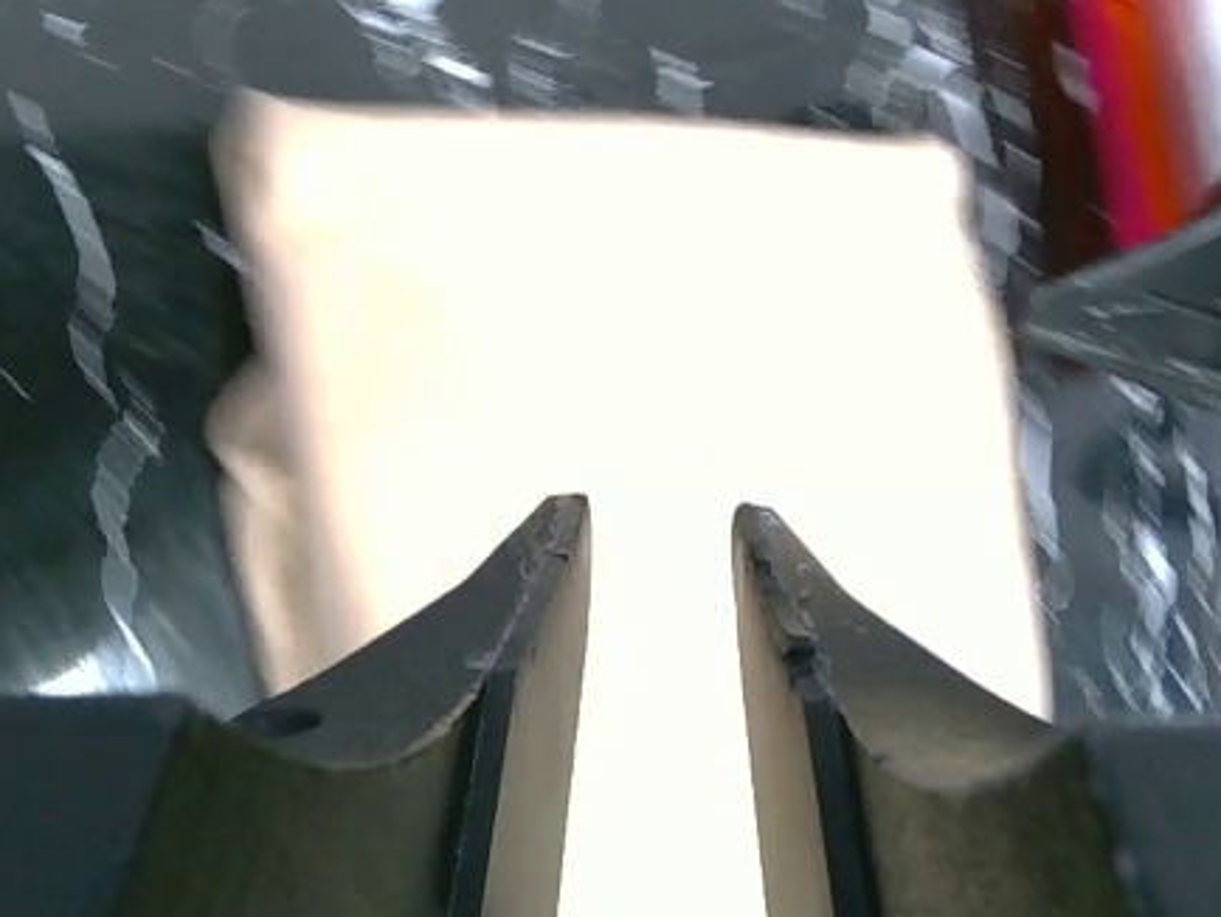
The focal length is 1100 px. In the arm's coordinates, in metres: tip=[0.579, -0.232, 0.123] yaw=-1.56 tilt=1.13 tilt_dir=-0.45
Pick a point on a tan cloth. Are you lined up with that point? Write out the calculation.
Tan cloth: pixel (673, 322)
Where the gripper would land, going straight down: (355, 508)
Offset right in the image ~ 0.080 m
Offset up in the image ~ 0.044 m
Image right, in the arm's axes = (cos(yaw), sin(yaw)) = (cos(-1.56), sin(-1.56)) = (0.011, -1.000)
Image up, in the arm's axes = (-sin(yaw), cos(yaw)) = (1.000, 0.011)
Move = offset right * image right + offset up * image up = 0.080 * (0.011, -1.000) + 0.044 * (1.000, 0.011) = (0.045, -0.080) m
New position = tip + move = (0.579, -0.232) + (0.045, -0.080) = (0.624, -0.312) m
Distance to move = sqrt(0.045**2 + (-0.080)**2) = 0.092 m
Lined up (within 0.02 m)? 0.092 >= 0.02, so no
